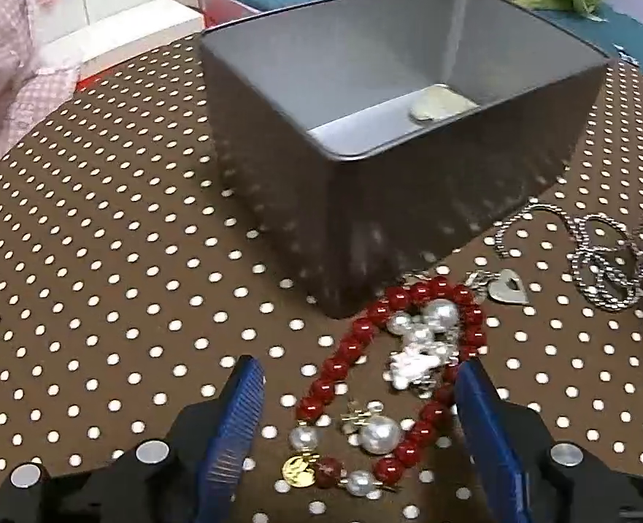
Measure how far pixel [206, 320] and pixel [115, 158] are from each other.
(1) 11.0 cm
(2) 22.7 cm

(1)

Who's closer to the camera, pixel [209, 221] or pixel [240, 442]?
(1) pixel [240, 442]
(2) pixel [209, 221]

(1)

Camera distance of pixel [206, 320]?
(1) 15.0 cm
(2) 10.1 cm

(1)

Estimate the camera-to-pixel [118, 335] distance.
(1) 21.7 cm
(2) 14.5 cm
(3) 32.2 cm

(2)

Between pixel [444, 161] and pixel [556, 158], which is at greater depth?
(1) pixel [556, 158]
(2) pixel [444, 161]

(1)

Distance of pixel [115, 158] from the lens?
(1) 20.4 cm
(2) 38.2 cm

(1)

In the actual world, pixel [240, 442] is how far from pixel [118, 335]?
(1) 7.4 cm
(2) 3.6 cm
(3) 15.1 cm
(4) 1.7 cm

(1)

